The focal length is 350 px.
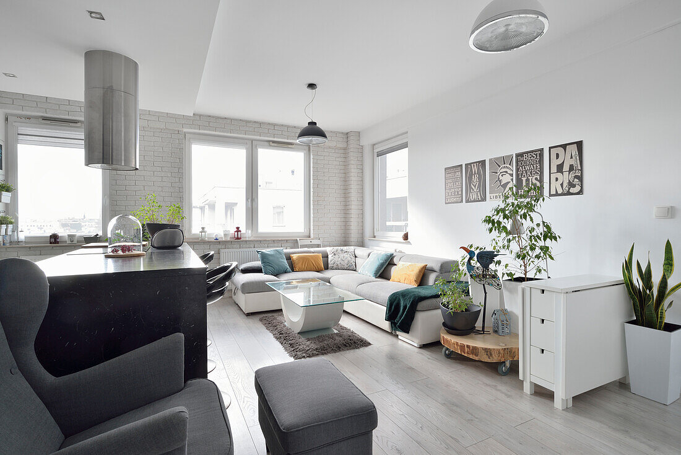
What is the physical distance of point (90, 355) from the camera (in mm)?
1361

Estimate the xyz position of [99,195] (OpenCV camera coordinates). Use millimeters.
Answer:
(-3444, -455, 4988)

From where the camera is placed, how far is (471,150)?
14.1ft

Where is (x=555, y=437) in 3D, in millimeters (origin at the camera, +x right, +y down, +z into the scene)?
(1195, 1171, 1946)

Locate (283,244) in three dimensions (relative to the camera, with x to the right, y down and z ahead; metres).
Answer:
(-1.03, 0.31, 6.33)

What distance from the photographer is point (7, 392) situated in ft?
3.04

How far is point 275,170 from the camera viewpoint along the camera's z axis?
6.33 metres

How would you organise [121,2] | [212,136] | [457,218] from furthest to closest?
[212,136] → [457,218] → [121,2]

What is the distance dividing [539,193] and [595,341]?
1281 millimetres

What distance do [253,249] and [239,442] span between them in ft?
13.7

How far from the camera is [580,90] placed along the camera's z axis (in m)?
3.16

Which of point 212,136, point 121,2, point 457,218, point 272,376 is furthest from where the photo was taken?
point 212,136

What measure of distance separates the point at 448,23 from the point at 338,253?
3741mm

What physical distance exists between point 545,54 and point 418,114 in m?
1.93

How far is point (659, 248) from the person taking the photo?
8.57ft

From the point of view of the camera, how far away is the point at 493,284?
3057 millimetres

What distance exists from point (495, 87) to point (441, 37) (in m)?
1.07

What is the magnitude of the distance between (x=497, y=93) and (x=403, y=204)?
2334 mm

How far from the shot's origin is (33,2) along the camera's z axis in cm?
217

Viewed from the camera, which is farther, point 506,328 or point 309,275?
point 309,275

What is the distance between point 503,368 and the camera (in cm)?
275

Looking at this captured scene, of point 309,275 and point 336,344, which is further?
point 309,275
